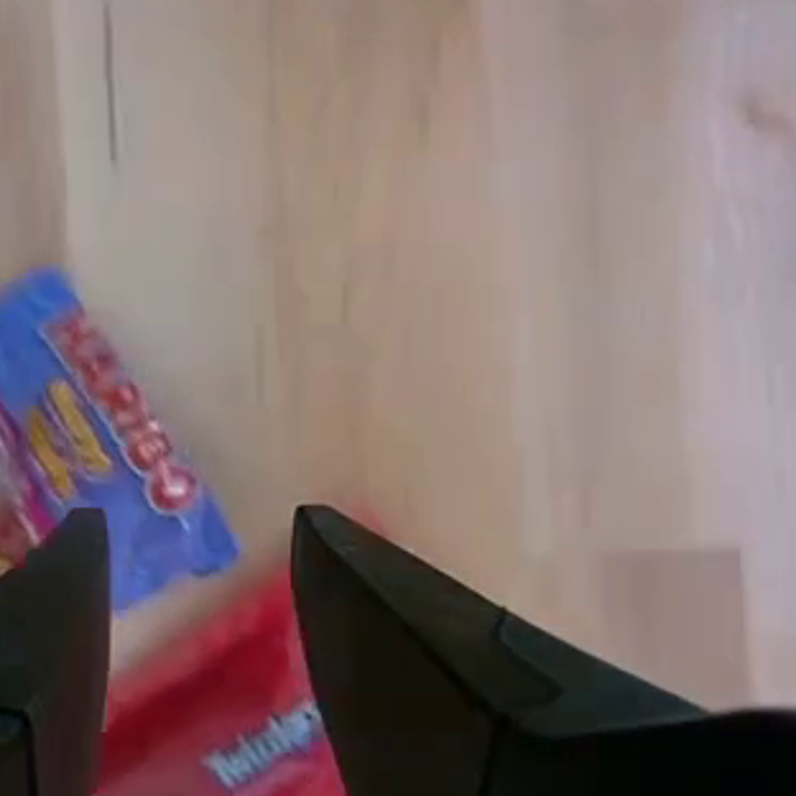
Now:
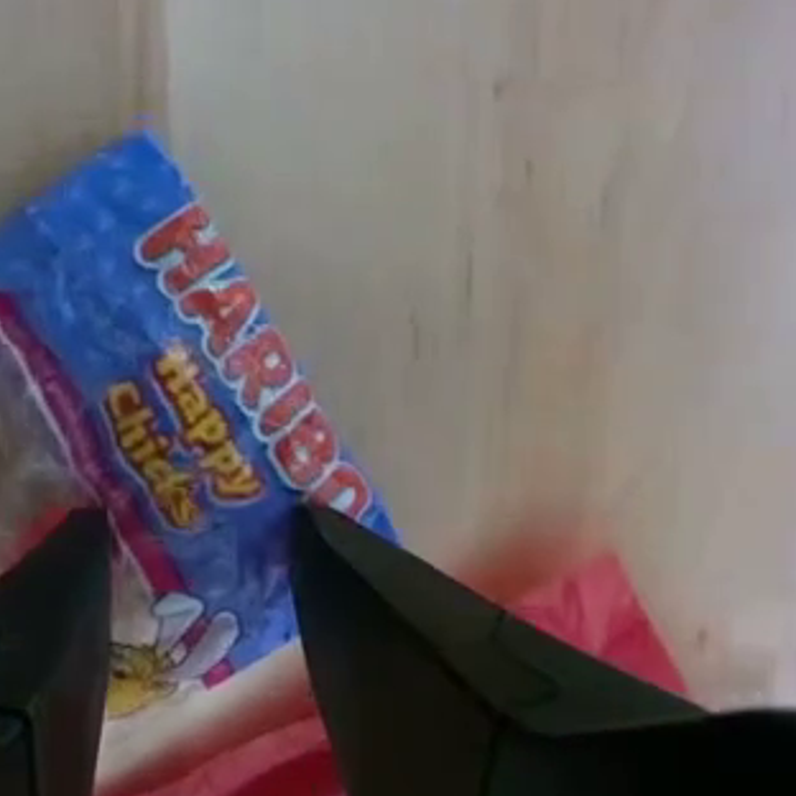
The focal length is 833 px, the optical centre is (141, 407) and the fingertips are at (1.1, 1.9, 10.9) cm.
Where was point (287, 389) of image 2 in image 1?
[136, 412]
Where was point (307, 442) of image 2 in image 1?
[150, 446]
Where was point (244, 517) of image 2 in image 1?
[106, 490]
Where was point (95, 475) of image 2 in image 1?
[19, 463]
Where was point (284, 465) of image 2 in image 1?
[133, 459]
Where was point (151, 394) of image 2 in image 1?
[50, 416]
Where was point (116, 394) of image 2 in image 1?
[30, 416]
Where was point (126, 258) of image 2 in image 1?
[37, 338]
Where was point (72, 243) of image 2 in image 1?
[4, 325]
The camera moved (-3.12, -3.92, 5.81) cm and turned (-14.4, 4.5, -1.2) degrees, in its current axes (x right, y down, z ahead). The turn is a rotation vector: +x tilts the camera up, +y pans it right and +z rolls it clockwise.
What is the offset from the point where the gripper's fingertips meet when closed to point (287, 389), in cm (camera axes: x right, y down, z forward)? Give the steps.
Match in image 1: (136, 412)
Lens distortion: small
With the camera's turn undone = (136, 412) rotated by (14.4, -4.5, 1.2) degrees = (71, 197)
Disparity in x = 71 - 287 = -216 px
Pixels from centre = 71 - 141 = -70 px
Depth = (focal length * move right - pixels from centre * move ahead) / disparity = (833 * (-3.12) - (-70) * 5.81) / (-216) = (-2598.96 - (-406.7)) / (-216) = -2192.26 / (-216) = 10.1 cm
Right of the camera = (x - centre x) * depth / focal length = (287 - 141) * 10.1 / 833 = 1.8 cm
Down from the camera = (y - centre y) * depth / focal length = (389 - 407) * 10.1 / 833 = -0.2 cm
From the fingertips = (right, down, depth) - fingertips = (1.8, -0.2, 10.1) - (1.1, 1.9, 10.9) = (0.7, -2.1, -0.8) cm
If I closed now, would that point be between the fingertips? no
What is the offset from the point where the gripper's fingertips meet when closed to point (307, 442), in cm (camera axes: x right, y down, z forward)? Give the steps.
Match in image 1: (150, 446)
Lens distortion: small
With the camera's turn undone = (150, 446) rotated by (14.4, -4.5, 1.2) degrees = (85, 233)
Disparity in x = 85 - 307 = -222 px
Pixels from centre = 85 - 141 = -56 px
Depth = (focal length * move right - pixels from centre * move ahead) / disparity = (833 * (-3.12) - (-56) * 5.81) / (-222) = (-2598.96 - (-325.36)) / (-222) = -2273.6 / (-222) = 10.2 cm
Right of the camera = (x - centre x) * depth / focal length = (307 - 141) * 10.2 / 833 = 2.0 cm
Down from the camera = (y - centre y) * depth / focal length = (442 - 407) * 10.2 / 833 = 0.4 cm
From the fingertips = (right, down, depth) - fingertips = (2.0, 0.4, 10.2) - (1.1, 1.9, 10.9) = (0.9, -1.5, -0.7) cm
If I closed now, would that point be between the fingertips? maybe
